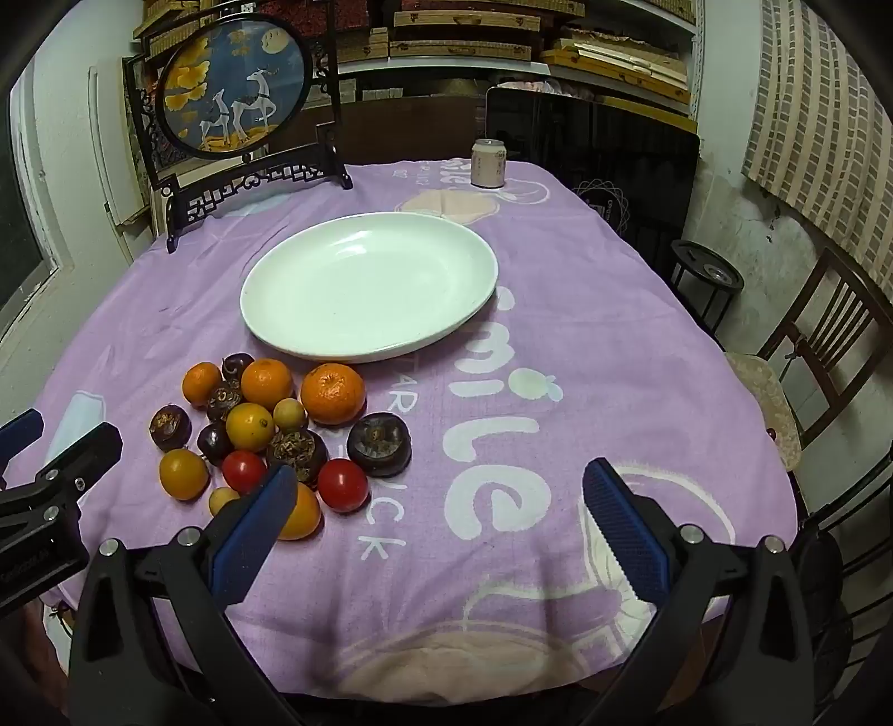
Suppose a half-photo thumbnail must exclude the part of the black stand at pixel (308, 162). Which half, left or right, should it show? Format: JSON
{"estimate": "right"}
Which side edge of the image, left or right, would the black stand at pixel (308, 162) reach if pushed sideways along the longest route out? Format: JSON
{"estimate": "right"}
